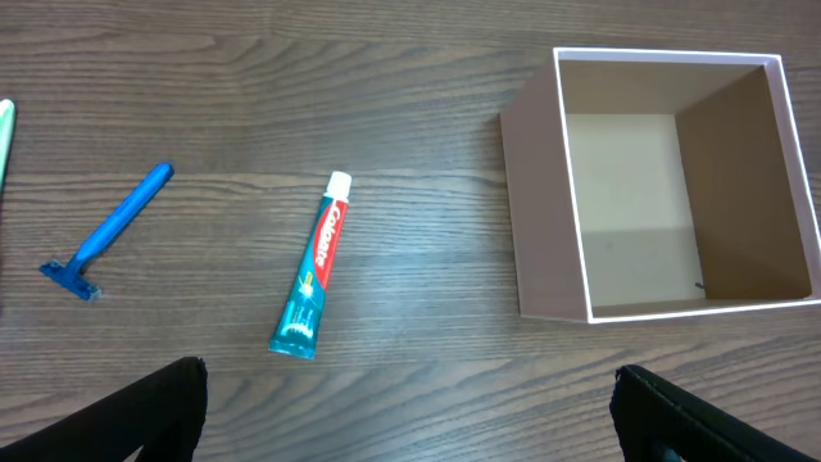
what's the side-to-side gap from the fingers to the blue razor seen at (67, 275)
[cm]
24.6cm to the left
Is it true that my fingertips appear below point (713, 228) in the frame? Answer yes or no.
Yes
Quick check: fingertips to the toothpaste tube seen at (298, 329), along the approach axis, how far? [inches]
Approx. 7.0in
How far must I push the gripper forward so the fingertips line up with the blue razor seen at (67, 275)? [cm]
Approx. 17.9cm
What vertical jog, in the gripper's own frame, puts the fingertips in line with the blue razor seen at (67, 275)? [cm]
8.5cm down
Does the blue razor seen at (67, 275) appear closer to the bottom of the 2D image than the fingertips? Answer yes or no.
No
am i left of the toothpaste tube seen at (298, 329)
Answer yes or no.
No
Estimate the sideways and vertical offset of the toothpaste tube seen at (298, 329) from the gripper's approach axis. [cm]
8.5cm to the left and 13.1cm down
